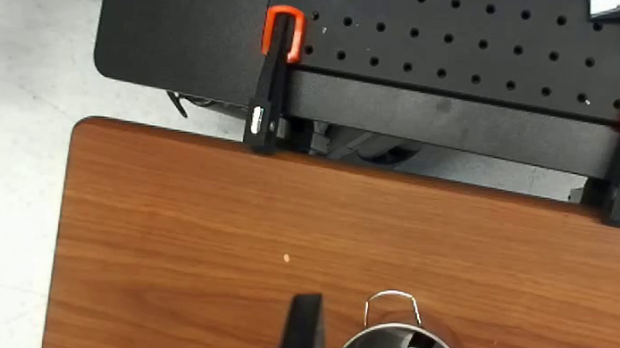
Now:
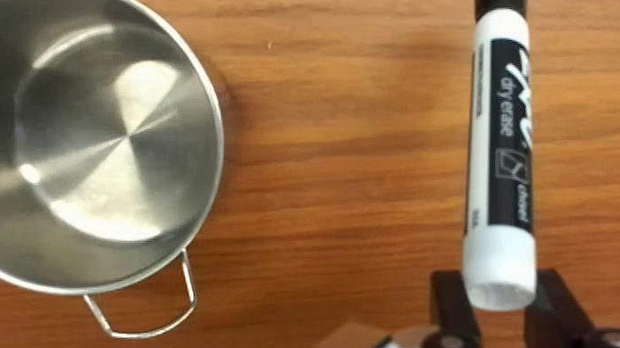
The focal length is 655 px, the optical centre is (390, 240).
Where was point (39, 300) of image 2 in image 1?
out of view
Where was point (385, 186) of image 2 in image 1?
out of view
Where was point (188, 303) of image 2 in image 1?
out of view
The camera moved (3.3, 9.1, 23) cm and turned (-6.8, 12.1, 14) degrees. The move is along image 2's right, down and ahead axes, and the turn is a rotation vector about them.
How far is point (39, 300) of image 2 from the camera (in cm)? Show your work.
In image 1: out of view, so can't triangulate
Depth by eye ~ 28.1 cm
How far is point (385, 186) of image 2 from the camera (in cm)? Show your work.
In image 1: out of view, so can't triangulate
Depth by eye ~ 28.8 cm
